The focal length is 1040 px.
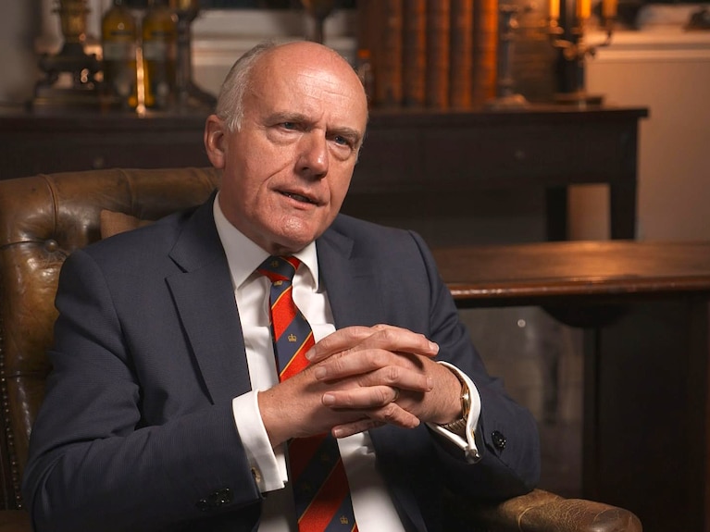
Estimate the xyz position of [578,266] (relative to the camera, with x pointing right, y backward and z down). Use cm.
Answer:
(53, -250, 0)

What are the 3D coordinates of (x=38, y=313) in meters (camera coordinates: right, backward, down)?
(-0.55, -1.80, 0.08)

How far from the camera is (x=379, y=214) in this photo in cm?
508

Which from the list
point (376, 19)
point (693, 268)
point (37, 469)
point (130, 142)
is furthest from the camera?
point (376, 19)

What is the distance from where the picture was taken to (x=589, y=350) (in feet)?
9.37

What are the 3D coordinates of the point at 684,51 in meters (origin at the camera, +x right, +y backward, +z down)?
(1.62, -5.16, -1.06)

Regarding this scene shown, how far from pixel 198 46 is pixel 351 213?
1061 mm

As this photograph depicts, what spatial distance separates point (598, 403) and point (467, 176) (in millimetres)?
1538

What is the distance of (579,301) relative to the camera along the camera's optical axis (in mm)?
2332

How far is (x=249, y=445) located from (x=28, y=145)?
252 centimetres

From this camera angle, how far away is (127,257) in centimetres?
170

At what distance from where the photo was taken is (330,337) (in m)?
1.52

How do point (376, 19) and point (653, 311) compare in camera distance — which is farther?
point (376, 19)

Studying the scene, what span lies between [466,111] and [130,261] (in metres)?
2.65

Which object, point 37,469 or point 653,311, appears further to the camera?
point 653,311

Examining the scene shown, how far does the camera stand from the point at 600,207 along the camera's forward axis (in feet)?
16.9

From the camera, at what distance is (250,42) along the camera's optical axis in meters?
4.71

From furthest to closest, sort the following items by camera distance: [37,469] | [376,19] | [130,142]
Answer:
[376,19]
[130,142]
[37,469]

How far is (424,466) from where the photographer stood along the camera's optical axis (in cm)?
175

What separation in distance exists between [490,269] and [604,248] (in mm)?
482

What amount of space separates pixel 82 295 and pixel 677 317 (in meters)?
1.45

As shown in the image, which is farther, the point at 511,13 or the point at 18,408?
the point at 511,13

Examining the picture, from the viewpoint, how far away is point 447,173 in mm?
4146
